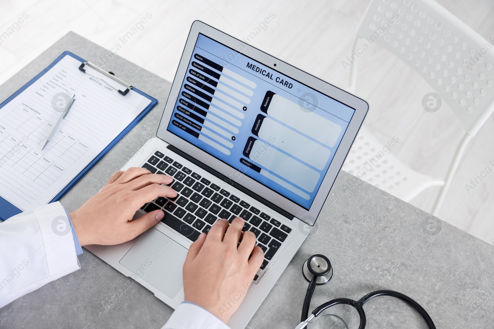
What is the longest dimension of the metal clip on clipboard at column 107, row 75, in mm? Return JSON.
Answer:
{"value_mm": 110}
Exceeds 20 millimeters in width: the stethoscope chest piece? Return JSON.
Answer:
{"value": true}
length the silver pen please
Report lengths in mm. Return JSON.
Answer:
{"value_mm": 124}
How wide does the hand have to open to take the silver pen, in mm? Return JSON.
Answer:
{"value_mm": 10}
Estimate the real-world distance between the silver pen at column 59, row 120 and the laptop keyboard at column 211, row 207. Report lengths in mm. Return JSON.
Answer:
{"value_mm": 344}
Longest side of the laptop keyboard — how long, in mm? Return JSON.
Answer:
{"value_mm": 266}
